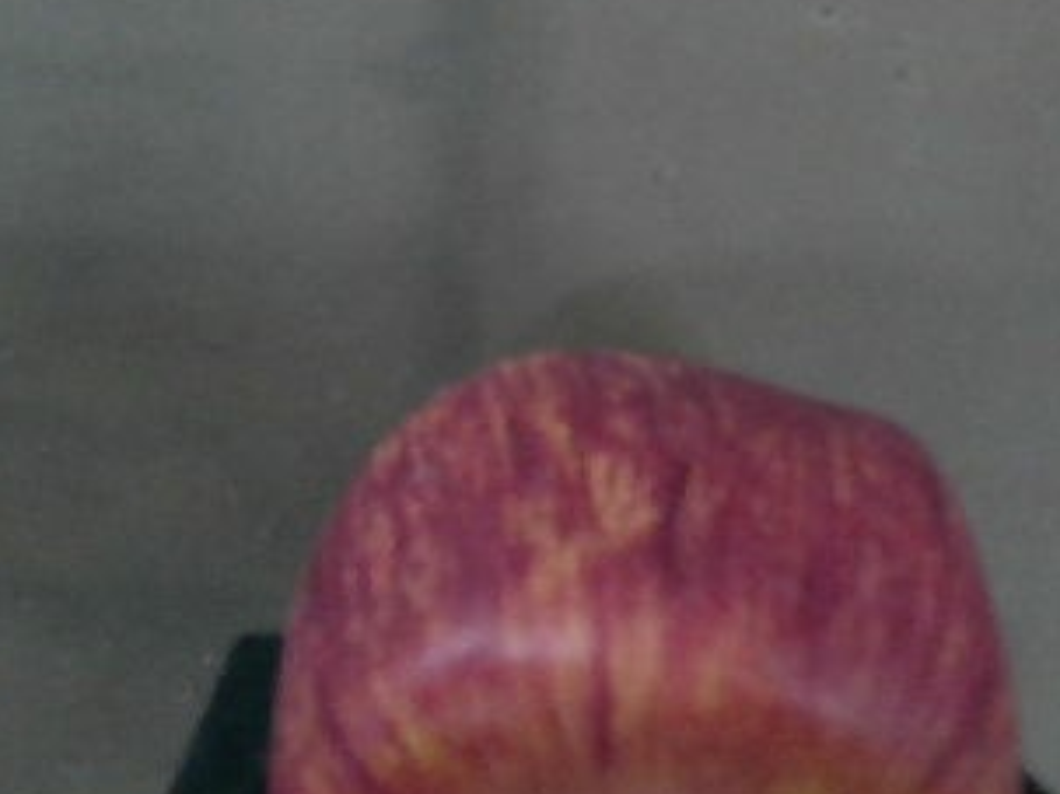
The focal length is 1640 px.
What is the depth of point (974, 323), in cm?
16.9
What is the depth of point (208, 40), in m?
0.168
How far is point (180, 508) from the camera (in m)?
0.177
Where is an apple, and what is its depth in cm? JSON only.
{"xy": [652, 739], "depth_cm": 10.8}
